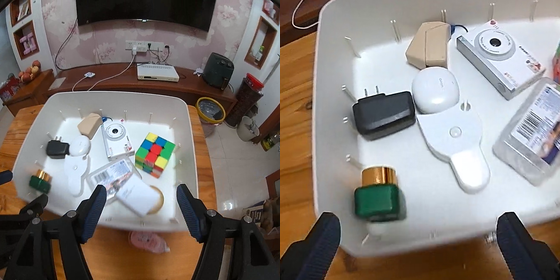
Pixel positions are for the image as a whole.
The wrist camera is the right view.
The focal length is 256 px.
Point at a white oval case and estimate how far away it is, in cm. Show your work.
Pixel: (435, 89)
Edges: (413, 96), (457, 82)
Apparent size = √((457 − 413)² + (96 − 82)²) = 46 px
True size ≈ 4.5 cm
Distance from the camera = focal length × true size / apparent size = 256 × 4.5 / 46 = 25.0 cm
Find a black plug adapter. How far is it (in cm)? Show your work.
Pixel: (383, 116)
Edges: (354, 123), (414, 104)
Apparent size = √((414 − 354)² + (123 − 104)²) = 63 px
True size ≈ 5.8 cm
Distance from the camera = focal length × true size / apparent size = 256 × 5.8 / 63 = 23.6 cm
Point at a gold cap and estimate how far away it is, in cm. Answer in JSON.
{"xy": [378, 176], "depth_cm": 20.5}
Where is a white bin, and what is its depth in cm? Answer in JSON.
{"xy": [332, 45], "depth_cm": 22.6}
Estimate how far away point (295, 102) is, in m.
0.286
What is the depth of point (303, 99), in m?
0.286
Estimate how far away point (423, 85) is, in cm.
23.9
